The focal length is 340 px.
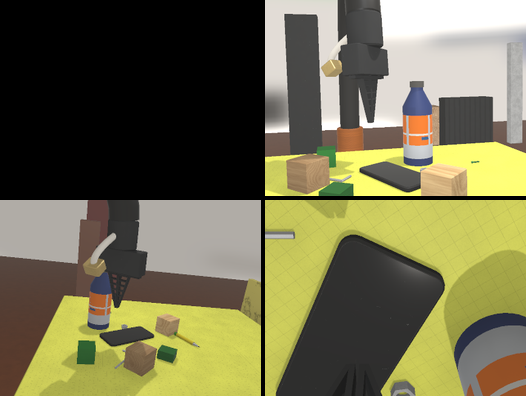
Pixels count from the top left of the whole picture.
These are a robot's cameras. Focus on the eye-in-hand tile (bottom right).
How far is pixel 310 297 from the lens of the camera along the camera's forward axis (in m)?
0.214

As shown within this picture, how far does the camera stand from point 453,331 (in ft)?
0.752

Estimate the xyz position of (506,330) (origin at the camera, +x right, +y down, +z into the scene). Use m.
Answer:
(0.067, 0.020, 0.206)

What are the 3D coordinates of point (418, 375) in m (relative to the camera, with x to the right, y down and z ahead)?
(0.017, 0.057, 0.247)

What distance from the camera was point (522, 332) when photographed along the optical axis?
20.4 centimetres

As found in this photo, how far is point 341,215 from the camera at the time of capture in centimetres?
19.0

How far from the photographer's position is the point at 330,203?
0.187 meters

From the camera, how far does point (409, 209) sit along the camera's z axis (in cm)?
19.0

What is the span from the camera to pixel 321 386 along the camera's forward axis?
23.9cm

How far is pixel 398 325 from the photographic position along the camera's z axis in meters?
0.216
